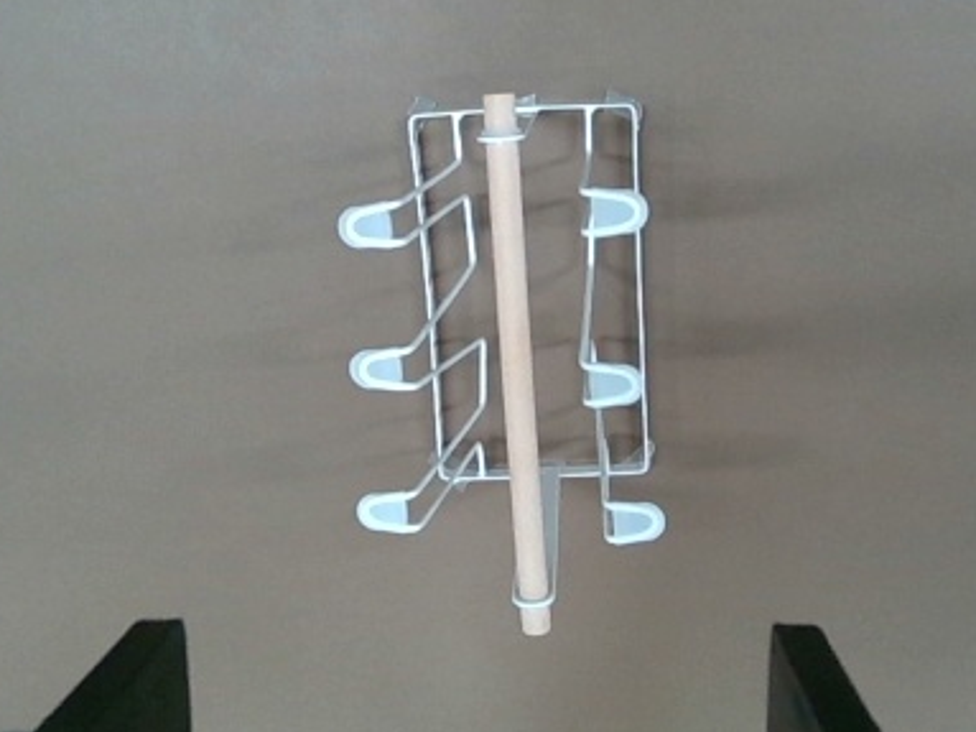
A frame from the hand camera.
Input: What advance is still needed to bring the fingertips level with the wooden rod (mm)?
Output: 252 mm
